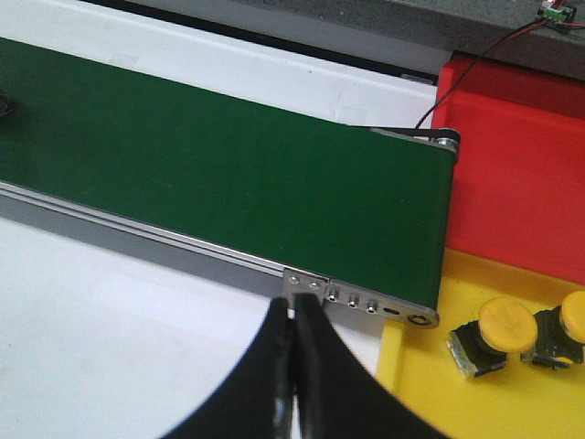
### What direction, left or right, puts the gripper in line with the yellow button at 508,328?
Going by the photo, right.

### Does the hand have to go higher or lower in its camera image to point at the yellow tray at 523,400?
Shift down.

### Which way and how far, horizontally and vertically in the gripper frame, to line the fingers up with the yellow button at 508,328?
Move the gripper 14.2 cm right and 11.0 cm down.

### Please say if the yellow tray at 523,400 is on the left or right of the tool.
The yellow tray at 523,400? right.

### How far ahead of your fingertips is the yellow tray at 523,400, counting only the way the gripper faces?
Approx. 17.8 cm.

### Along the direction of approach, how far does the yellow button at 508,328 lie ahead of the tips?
It's 15.8 cm.

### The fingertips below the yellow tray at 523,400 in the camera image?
No.

